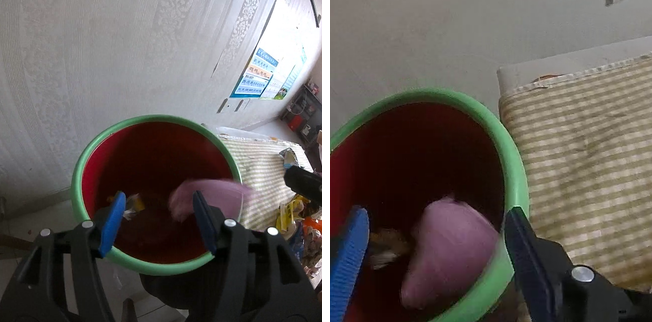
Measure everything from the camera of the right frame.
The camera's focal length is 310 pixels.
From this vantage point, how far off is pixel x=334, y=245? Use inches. 3.4 inches or so.
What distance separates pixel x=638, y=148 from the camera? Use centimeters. Somewhere near 24.2 centimeters.
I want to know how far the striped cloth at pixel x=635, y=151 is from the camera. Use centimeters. That's 24.1 centimeters.
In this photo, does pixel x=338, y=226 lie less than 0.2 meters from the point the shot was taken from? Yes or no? no
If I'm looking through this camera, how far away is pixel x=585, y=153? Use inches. I'd estimate 10.0 inches.
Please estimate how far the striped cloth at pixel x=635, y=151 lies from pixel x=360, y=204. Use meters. Straight line: 0.320 meters.
